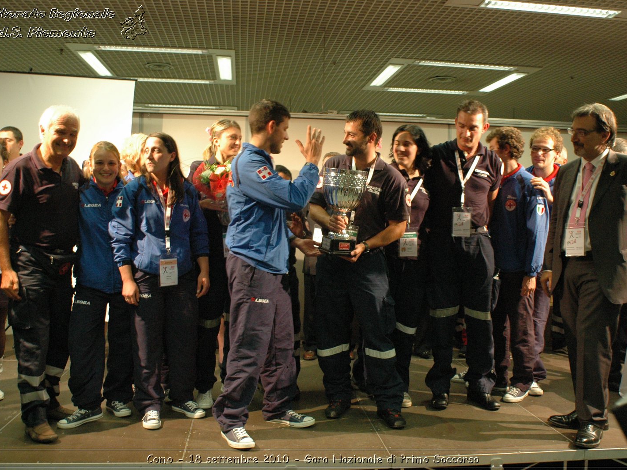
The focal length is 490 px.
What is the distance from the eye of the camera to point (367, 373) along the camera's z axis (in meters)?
2.79

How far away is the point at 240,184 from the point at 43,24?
4184 millimetres

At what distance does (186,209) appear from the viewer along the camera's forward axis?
9.19 feet

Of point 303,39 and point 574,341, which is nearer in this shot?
point 574,341

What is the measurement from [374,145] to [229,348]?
4.94ft

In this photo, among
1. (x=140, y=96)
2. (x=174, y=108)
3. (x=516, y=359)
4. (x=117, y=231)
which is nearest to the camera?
(x=117, y=231)

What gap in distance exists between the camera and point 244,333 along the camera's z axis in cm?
245

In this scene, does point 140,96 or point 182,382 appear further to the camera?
point 140,96

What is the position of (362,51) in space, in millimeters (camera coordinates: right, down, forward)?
(600, -2223, 5953)

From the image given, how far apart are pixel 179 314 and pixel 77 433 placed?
0.77 meters

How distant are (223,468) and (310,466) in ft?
1.29

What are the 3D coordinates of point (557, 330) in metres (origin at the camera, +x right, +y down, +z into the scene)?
(2.19, 0.86, 4.41)

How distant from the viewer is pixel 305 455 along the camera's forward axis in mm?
2313

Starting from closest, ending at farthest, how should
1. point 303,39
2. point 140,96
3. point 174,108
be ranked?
point 174,108 < point 303,39 < point 140,96

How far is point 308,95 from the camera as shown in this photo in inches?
313

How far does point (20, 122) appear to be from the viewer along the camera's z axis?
4.15 meters

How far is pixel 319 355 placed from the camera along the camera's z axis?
283 centimetres

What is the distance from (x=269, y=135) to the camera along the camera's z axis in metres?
2.54

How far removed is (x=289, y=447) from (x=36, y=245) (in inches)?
65.2

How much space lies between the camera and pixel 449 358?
2.98 meters

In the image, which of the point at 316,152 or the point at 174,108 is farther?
the point at 174,108

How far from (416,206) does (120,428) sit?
2.14 m

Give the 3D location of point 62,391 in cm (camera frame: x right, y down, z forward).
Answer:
(-163, 101, 318)
